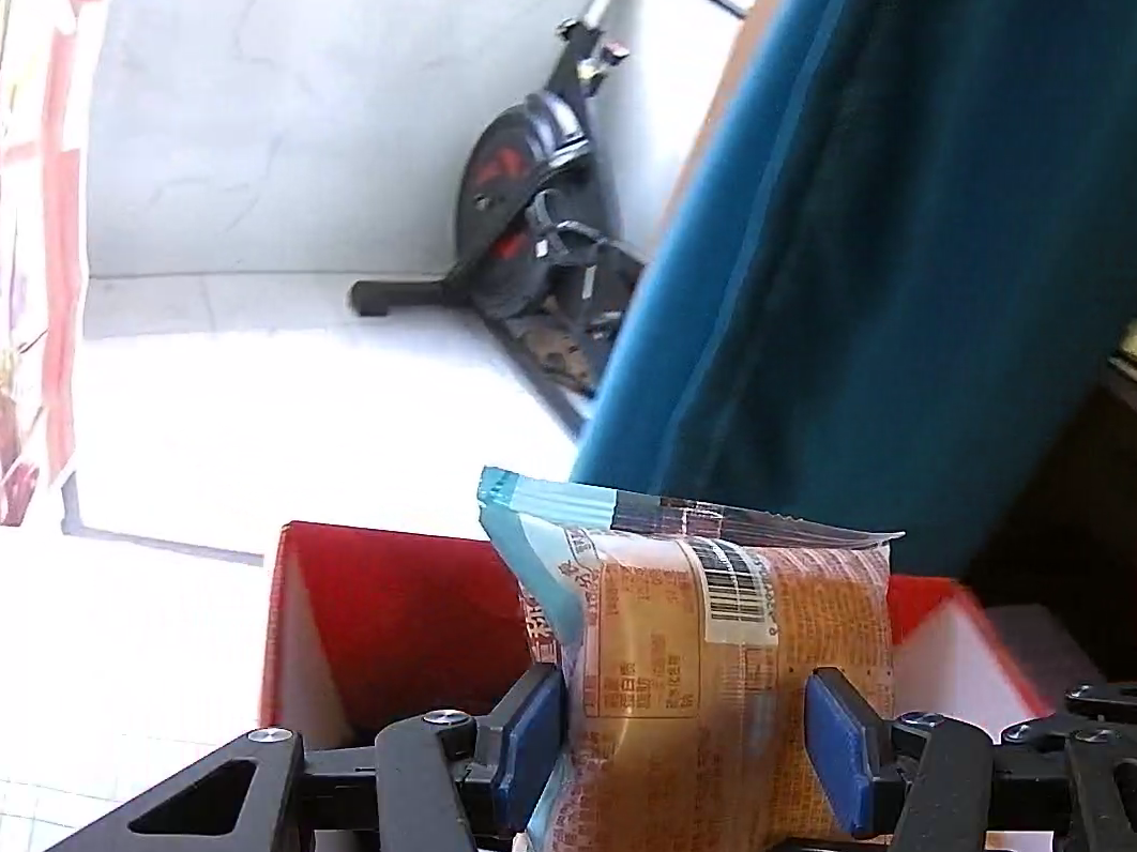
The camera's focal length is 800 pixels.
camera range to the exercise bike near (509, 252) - 157.4 cm.
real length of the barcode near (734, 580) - 2.2 cm.
